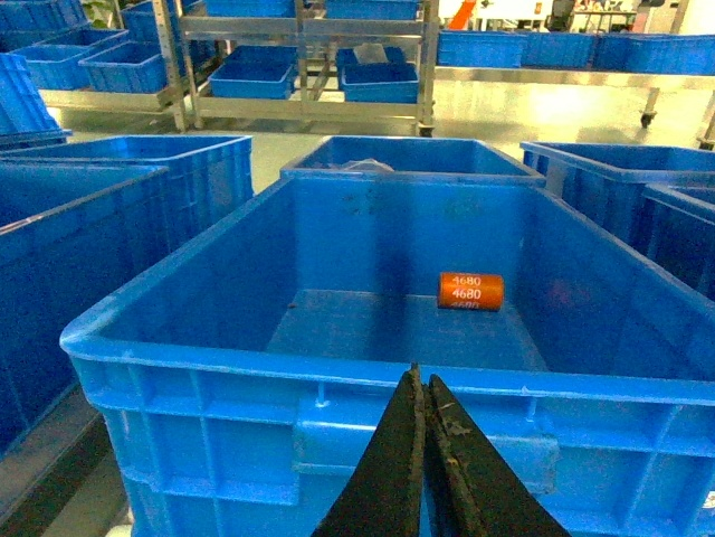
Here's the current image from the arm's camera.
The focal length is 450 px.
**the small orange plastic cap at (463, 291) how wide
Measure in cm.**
4.2 centimeters

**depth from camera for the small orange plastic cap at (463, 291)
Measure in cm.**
55.4 centimeters

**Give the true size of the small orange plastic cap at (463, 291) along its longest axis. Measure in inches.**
3.1 inches

